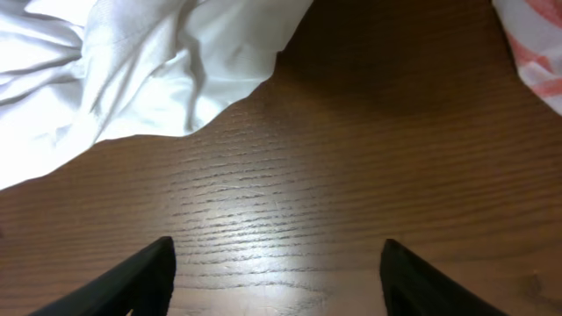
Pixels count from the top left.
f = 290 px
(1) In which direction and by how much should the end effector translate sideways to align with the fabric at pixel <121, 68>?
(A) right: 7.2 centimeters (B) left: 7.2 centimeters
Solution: (B) left: 7.2 centimeters
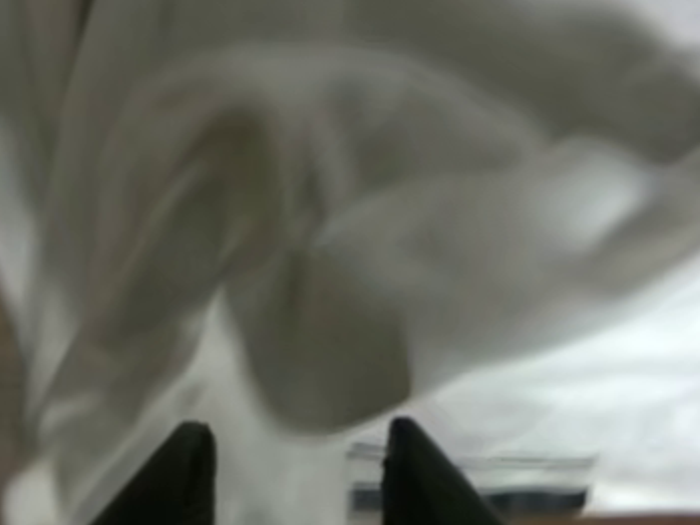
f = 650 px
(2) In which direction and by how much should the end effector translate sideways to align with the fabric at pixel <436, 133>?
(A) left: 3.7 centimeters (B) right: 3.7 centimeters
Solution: (B) right: 3.7 centimeters
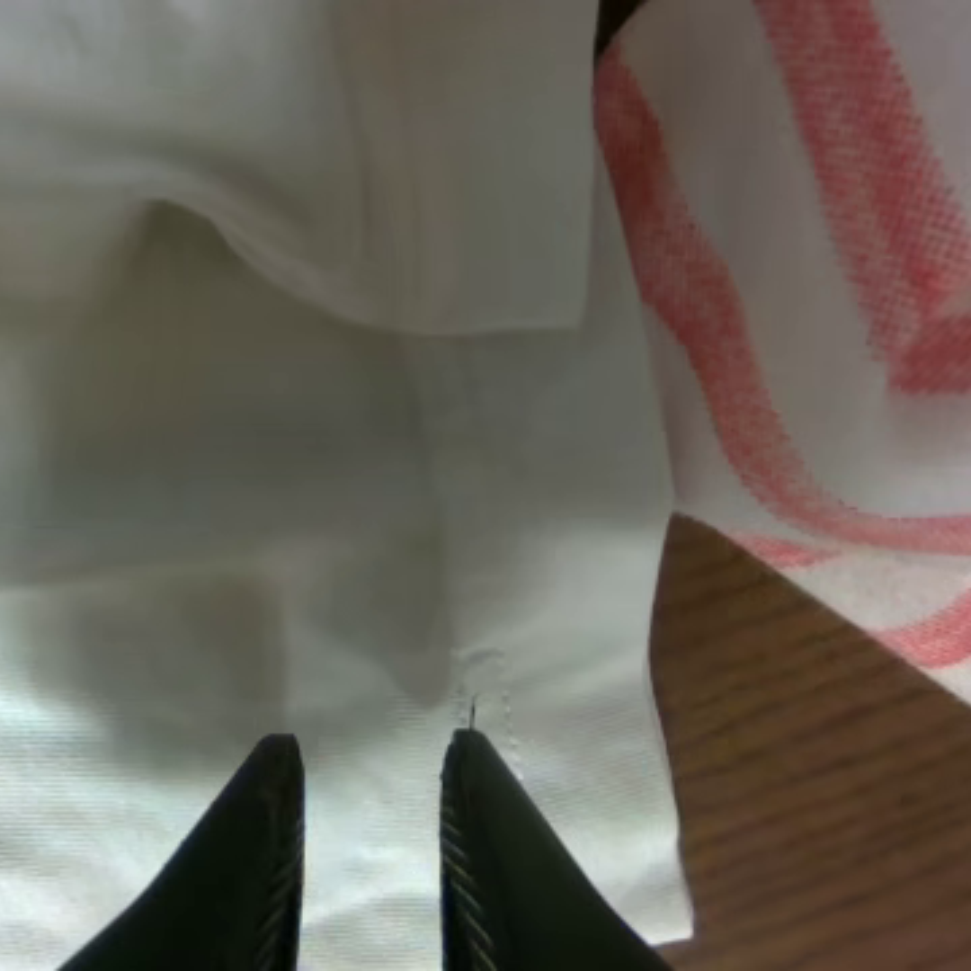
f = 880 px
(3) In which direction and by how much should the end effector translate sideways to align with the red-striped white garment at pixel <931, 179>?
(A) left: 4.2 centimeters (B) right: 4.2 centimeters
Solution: (B) right: 4.2 centimeters
